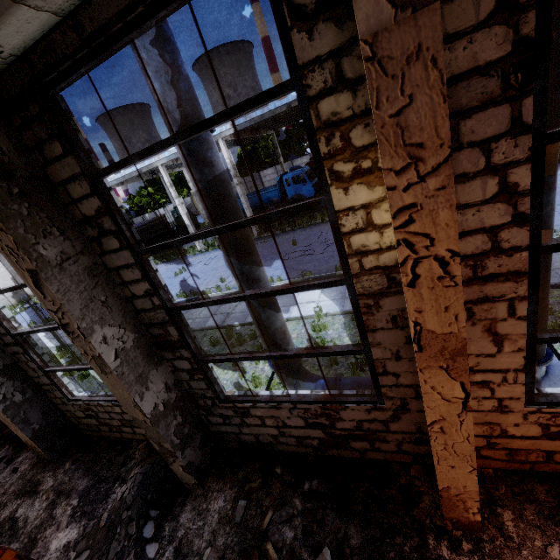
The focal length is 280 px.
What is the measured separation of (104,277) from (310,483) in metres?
4.65

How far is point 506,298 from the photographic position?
2838mm

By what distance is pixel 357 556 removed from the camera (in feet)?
12.3

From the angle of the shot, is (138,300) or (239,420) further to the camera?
(239,420)

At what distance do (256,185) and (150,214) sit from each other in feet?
61.6

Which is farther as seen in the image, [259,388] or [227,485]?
[259,388]

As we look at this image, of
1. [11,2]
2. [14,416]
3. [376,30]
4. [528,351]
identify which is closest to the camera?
[376,30]

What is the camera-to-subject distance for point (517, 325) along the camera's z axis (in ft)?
9.64

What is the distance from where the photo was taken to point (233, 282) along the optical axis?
15.7 m

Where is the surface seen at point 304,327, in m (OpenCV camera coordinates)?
(0.85, 1.63, 9.55)

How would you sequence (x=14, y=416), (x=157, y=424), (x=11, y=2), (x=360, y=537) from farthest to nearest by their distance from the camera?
(x=14, y=416) > (x=157, y=424) > (x=360, y=537) > (x=11, y=2)

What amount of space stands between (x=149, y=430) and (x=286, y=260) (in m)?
12.2

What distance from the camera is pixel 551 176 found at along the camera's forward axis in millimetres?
3086

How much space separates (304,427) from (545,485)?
10.7 feet

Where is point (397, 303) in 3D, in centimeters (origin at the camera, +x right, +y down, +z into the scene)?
(134, 26, 319)

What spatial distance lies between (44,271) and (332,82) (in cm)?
387

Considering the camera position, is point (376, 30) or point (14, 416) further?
point (14, 416)

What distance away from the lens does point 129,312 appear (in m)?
4.45

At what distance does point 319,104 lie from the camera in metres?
2.47

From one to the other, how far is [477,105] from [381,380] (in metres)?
3.17

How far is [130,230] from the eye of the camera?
12.8ft

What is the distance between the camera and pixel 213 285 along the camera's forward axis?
640 inches

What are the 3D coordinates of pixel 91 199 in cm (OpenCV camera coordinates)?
(-247, -105, 367)
